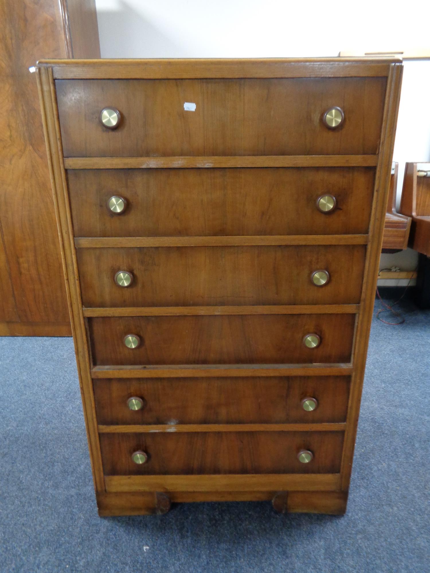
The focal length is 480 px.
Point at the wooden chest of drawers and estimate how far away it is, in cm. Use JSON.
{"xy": [219, 268], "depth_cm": 122.7}
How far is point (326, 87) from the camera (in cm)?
109.1
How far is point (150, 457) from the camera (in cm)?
141.5
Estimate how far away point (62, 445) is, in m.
1.771
